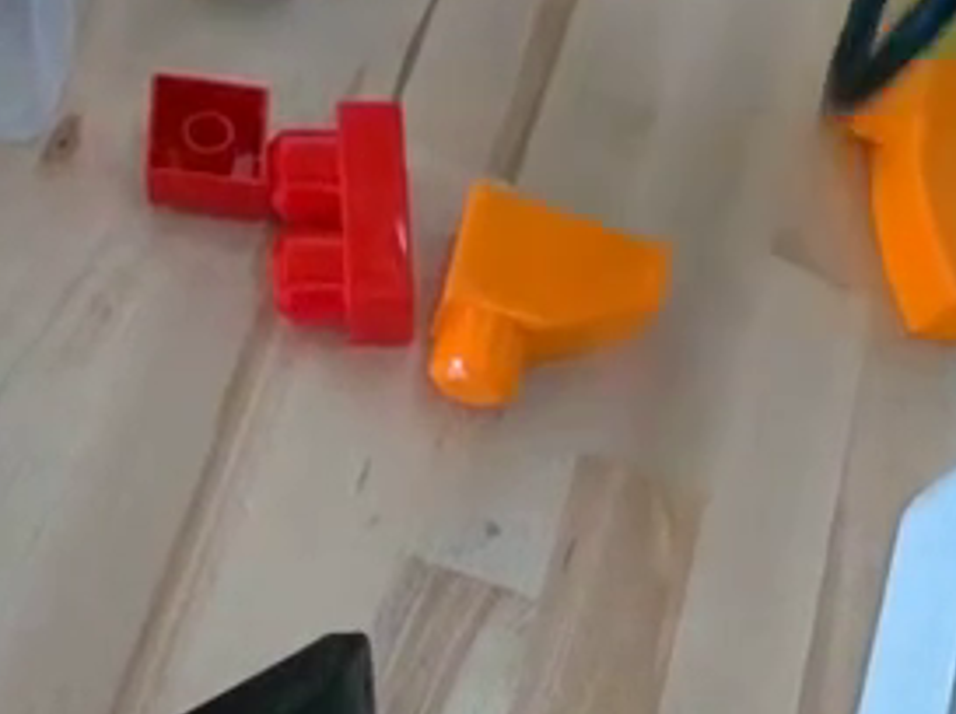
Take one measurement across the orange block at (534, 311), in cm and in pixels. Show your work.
Actual size ≈ 5.4 cm
Opposite edges: (451, 283), (617, 339)
Size in pixels = √((617 - 451)² + (339 - 283)²) = 175 px
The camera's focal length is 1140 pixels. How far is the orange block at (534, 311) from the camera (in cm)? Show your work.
Distance from the camera = focal length · actual size / size in pixels = 1140 · 5.4 / 175 = 35.2 cm
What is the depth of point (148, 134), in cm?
31.2
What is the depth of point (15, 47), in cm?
32.8
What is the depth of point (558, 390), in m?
0.353
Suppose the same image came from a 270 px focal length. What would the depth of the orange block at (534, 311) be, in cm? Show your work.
Distance from the camera = focal length · actual size / size in pixels = 270 · 5.4 / 175 = 8.3 cm
